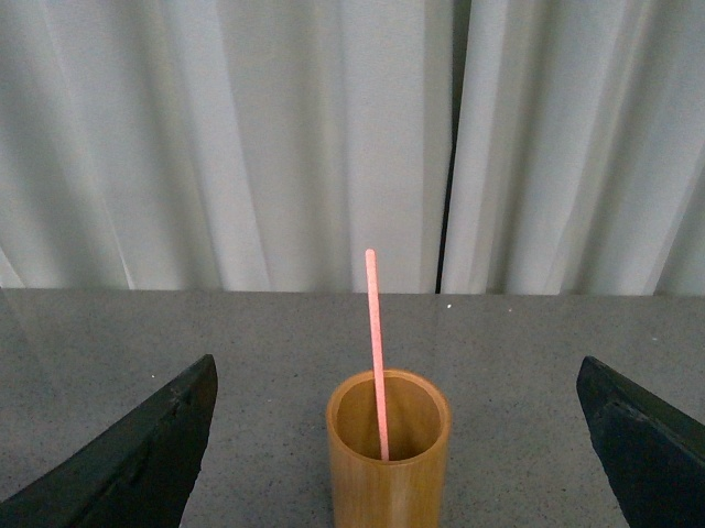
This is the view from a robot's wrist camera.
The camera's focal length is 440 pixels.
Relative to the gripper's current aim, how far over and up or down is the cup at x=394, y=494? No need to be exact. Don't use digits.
two centimetres to the right and eighteen centimetres down
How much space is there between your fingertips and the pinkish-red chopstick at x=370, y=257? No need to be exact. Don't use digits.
twenty-one centimetres
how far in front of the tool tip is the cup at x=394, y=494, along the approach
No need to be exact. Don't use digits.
eight centimetres
